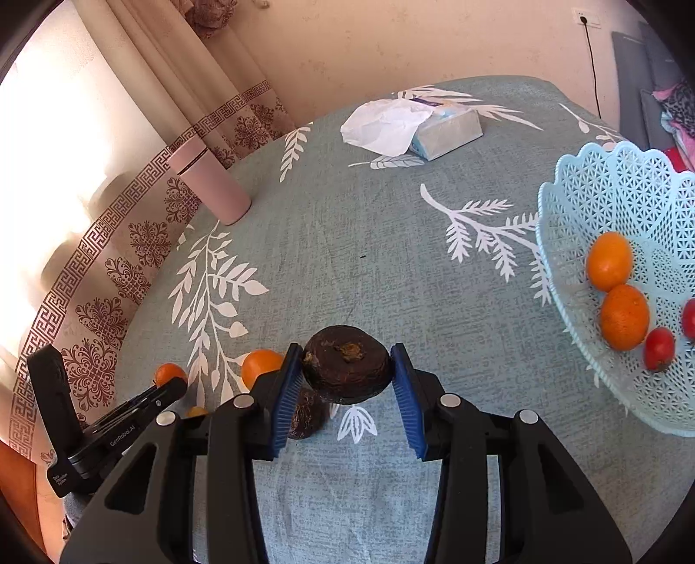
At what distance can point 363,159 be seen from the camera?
0.340 meters

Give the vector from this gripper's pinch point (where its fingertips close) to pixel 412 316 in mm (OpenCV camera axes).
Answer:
(47, -14, 56)

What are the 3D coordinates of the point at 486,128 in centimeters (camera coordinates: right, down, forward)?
(18.6, -20.4, 27.0)

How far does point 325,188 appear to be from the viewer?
330 mm

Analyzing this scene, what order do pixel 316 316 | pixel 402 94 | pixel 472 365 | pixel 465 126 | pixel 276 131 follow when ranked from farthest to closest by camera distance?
pixel 276 131 > pixel 402 94 > pixel 465 126 > pixel 316 316 > pixel 472 365

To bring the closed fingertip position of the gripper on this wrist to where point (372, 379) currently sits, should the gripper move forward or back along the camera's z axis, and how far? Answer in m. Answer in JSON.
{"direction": "back", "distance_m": 0.026}

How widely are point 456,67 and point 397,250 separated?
3.517 ft

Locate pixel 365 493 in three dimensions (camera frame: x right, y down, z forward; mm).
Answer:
(12, 126, 124)

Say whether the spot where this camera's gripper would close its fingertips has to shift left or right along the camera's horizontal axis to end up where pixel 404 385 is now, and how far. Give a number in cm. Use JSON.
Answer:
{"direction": "right", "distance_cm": 2.1}

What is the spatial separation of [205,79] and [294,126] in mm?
509

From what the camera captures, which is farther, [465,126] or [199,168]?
[199,168]

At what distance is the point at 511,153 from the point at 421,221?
0.145 m

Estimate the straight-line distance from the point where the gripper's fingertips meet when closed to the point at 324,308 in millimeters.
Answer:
98

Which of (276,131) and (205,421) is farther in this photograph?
(276,131)

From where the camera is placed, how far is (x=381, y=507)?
115mm

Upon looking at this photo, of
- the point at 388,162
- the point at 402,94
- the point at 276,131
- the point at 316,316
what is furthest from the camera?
the point at 276,131

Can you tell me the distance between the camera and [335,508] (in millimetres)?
123

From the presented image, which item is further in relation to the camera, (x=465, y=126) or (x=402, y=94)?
(x=402, y=94)

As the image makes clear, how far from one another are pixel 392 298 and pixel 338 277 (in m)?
0.058

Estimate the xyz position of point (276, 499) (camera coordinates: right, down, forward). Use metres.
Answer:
(-0.048, 0.151, 0.138)

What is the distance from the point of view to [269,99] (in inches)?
35.35

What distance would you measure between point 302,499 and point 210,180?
16.43 inches

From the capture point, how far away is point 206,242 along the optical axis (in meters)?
0.403

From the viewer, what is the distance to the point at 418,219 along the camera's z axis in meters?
0.236

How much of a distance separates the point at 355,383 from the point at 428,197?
0.679 ft

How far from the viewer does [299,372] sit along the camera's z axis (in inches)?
4.32

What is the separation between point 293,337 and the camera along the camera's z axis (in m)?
0.221
